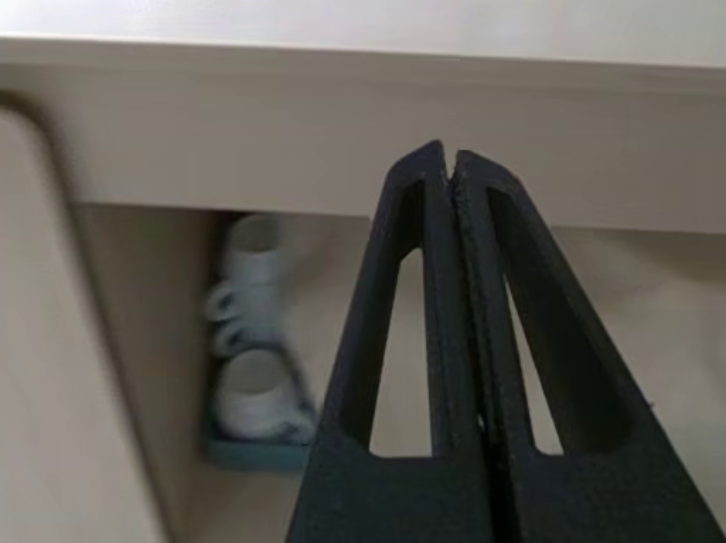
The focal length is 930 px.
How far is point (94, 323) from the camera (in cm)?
53.3
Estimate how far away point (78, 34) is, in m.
0.411
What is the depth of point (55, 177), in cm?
46.6
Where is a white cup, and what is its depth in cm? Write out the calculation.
Location: (259, 409)
Endpoints: (261, 349), (263, 438)
Size in pixels = √((263 - 261)² + (438 - 349)²) = 89 px
Physical size ≈ 7.5 cm
Depth = focal length × physical size / size in pixels = 930 × 7.5 / 89 = 78.4 cm
